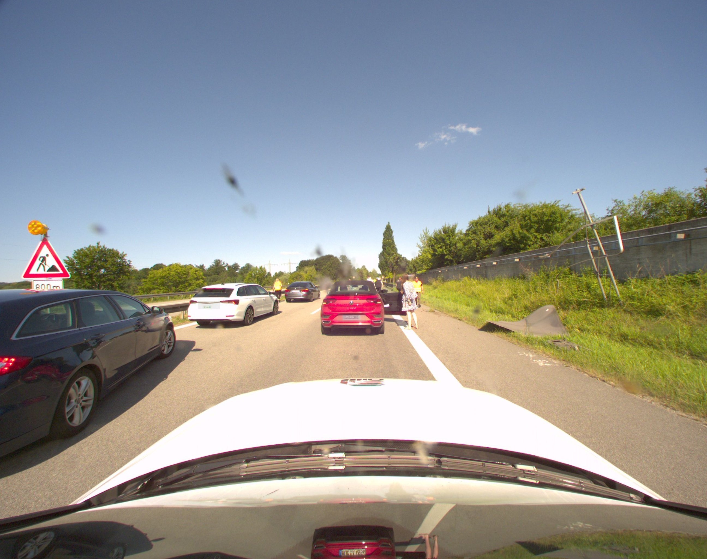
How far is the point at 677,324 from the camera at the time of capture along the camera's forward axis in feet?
18.8

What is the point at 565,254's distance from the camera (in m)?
11.3

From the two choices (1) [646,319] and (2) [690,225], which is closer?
(1) [646,319]

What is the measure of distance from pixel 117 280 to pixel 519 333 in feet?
135

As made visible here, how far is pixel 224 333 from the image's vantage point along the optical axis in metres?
7.80

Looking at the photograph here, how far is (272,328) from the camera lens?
853cm

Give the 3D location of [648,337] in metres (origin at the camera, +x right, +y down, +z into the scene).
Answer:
(6.40, 1.30, 5.83)

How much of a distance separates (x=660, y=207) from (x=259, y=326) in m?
13.9

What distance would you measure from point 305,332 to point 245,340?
1.65m

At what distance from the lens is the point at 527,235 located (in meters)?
15.5

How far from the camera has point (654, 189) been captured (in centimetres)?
925

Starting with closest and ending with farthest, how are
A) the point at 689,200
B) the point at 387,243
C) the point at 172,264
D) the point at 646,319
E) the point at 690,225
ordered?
the point at 646,319
the point at 690,225
the point at 689,200
the point at 172,264
the point at 387,243

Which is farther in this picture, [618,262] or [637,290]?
[618,262]

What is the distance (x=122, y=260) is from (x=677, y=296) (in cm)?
4415

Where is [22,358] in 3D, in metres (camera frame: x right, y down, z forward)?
(-2.78, 0.66, 2.19)

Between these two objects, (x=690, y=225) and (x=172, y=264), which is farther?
(x=172, y=264)

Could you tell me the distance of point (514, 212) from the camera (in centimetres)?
2032

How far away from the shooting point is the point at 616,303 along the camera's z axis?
25.0 feet

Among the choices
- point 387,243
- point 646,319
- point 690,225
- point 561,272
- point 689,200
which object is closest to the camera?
point 646,319

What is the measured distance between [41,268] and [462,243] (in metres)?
22.5

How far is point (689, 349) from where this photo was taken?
5.10 metres

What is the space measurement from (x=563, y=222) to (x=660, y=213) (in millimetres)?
6552

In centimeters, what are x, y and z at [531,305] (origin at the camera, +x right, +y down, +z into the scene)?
(697, 110, 1064)
